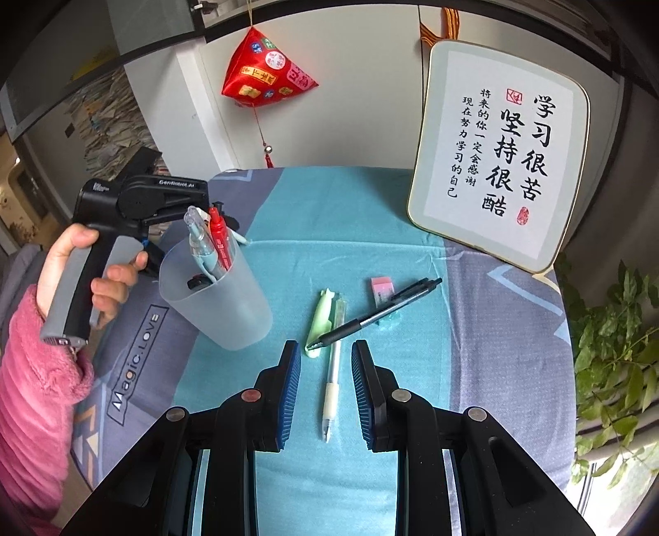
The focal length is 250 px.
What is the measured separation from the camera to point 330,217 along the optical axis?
0.321 m

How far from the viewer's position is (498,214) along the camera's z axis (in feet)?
0.733

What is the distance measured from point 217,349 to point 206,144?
0.600 m

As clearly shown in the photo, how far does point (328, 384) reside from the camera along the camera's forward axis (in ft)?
0.631

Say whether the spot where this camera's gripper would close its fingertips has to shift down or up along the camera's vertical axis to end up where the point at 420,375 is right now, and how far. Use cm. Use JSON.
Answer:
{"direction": "down", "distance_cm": 4.2}

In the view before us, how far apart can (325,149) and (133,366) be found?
0.606 m

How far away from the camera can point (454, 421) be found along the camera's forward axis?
0.223ft

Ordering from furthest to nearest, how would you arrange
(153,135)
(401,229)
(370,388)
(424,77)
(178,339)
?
(153,135) → (424,77) → (401,229) → (178,339) → (370,388)

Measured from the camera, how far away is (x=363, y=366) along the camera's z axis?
0.316 ft

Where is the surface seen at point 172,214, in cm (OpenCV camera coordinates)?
(-14.1, -6.1, 19.5)

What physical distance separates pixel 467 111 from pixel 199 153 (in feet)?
2.241

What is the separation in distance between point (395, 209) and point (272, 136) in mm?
456

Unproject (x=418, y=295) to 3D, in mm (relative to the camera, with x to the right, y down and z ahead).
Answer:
(83, 12, 220)

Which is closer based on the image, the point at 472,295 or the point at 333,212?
the point at 472,295

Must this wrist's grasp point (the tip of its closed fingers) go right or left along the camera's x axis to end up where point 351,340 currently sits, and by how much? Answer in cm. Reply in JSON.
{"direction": "right", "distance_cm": 2.1}

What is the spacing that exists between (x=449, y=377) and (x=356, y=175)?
31.8 centimetres

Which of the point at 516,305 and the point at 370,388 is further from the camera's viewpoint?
the point at 516,305

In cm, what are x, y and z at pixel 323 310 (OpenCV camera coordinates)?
(-0.3, 2.6, 23.1)

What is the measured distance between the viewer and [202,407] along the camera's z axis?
0.195 metres

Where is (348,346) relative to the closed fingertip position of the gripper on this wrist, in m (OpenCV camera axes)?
(0.018, 0.020, 0.089)

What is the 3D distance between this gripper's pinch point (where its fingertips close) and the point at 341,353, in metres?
0.089

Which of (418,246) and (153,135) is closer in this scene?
(418,246)

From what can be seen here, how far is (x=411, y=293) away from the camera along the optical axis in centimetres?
22.0

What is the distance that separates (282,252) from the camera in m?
0.294

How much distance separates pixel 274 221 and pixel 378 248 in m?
0.146

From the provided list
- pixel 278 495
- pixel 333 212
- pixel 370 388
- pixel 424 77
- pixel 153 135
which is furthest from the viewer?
pixel 153 135

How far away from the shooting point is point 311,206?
0.339 meters
